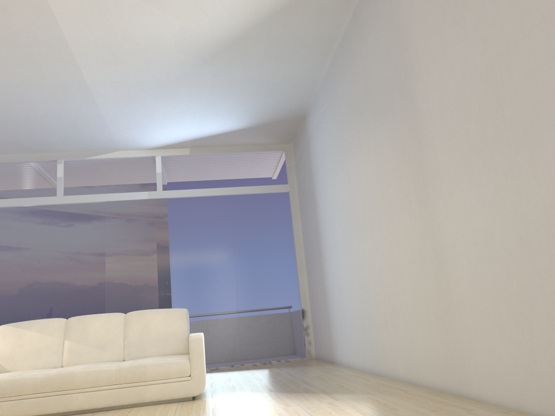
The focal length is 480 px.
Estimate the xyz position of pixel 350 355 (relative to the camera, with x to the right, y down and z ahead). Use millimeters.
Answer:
(856, 1734, 5643)

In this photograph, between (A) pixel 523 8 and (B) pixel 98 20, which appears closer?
(A) pixel 523 8

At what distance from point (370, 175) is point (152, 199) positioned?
170 inches

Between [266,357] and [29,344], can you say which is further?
[266,357]

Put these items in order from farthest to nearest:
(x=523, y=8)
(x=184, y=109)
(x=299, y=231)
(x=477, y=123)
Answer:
(x=299, y=231)
(x=184, y=109)
(x=477, y=123)
(x=523, y=8)

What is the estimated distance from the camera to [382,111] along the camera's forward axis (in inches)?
167

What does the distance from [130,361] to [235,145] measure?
4526 mm

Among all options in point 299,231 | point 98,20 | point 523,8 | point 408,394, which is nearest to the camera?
point 523,8

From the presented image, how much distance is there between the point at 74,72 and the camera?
216 inches

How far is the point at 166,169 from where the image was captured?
8.72 m

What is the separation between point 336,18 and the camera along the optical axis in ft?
16.3

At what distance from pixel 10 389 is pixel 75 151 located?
15.0 feet

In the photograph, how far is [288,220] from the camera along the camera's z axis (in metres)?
8.03

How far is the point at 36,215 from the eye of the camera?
39.8 feet

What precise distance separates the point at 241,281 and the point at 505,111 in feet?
18.6

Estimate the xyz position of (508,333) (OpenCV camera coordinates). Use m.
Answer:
(1.28, 0.70, 2.65)

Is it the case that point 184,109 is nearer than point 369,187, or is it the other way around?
point 369,187

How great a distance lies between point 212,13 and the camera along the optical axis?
4.70 meters

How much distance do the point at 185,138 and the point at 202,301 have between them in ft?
8.51

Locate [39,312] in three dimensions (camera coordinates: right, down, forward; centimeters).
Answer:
(-577, 255, 1167)

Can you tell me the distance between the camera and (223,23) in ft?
15.9

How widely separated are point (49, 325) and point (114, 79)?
2871 millimetres

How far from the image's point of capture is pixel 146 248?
759 cm
